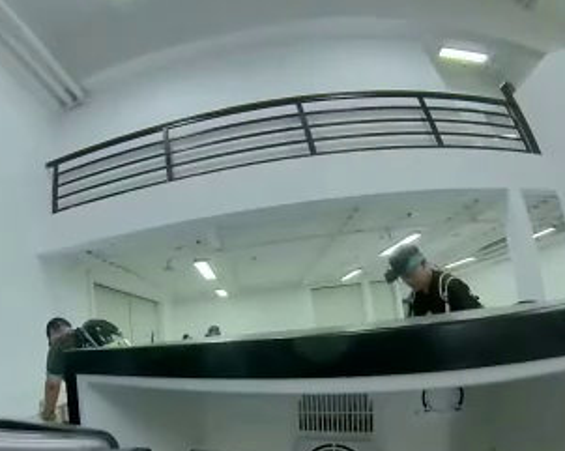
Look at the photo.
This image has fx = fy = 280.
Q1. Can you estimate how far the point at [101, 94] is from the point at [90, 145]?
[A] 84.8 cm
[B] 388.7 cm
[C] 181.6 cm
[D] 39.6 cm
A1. [A]

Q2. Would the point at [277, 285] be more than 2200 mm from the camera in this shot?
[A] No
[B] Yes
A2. [B]

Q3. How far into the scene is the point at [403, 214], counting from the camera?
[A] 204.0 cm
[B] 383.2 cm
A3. [B]

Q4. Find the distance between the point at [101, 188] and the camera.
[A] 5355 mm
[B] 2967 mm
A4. [B]

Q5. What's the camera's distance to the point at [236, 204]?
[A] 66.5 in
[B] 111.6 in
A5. [B]

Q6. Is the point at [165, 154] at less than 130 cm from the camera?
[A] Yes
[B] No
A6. [B]

